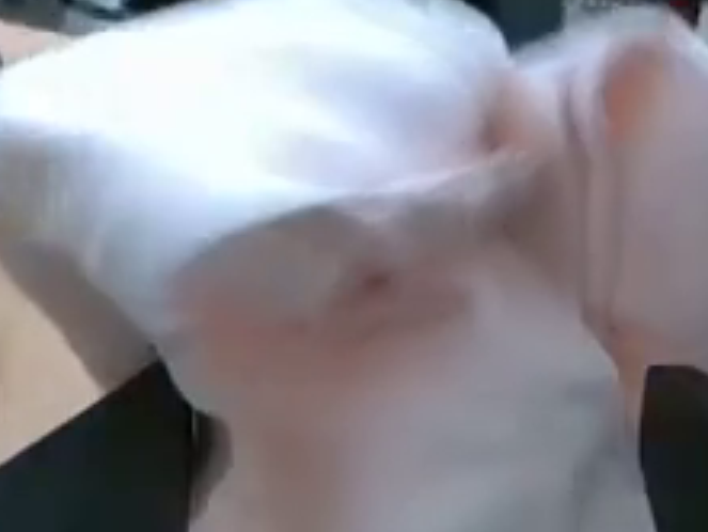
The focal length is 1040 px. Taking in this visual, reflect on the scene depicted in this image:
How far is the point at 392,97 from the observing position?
10.4 cm

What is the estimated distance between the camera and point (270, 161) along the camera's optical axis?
9.5cm

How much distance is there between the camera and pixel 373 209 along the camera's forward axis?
0.315 feet

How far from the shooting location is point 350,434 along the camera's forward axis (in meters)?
0.11

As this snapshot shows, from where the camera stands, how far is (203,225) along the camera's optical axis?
9.0 centimetres

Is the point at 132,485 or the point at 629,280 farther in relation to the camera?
the point at 629,280

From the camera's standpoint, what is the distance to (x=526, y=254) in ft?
0.37

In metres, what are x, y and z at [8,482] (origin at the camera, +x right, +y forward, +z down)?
(-0.026, 0.075, 0.016)

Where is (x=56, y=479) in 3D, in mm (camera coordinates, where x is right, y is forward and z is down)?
(-22, 76, 16)

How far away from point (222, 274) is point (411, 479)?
0.107ft

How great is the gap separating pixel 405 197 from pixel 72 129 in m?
0.03

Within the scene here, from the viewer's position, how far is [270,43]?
0.10 m

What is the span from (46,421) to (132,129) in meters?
0.30

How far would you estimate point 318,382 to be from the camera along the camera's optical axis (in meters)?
0.10

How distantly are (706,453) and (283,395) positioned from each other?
39mm

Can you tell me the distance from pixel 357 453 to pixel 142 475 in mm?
27

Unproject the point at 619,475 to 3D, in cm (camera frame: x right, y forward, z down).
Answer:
(2.9, 11.6, 2.3)

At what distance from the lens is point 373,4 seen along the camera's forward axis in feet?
0.36
